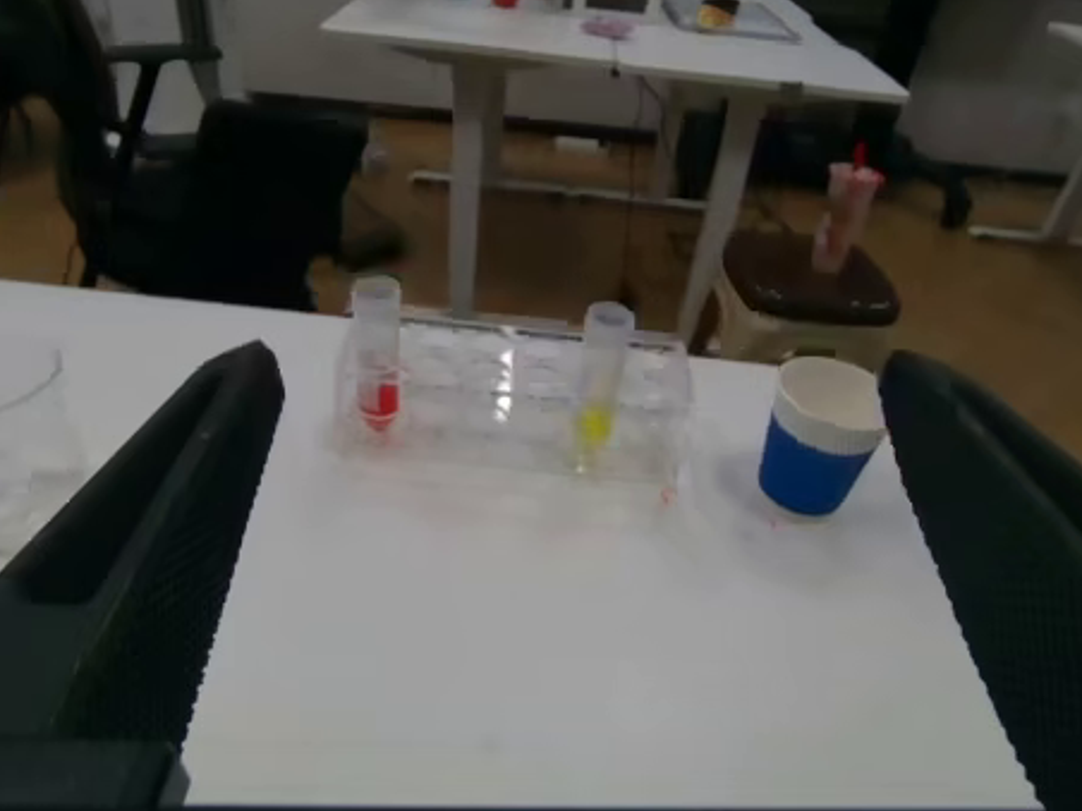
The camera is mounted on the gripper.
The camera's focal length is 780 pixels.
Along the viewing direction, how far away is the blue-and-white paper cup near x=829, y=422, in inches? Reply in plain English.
The blue-and-white paper cup near x=829, y=422 lies at roughly 18.7 inches from the camera.
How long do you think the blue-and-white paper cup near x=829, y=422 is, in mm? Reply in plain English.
The object referred to as the blue-and-white paper cup near x=829, y=422 is roughly 104 millimeters long.
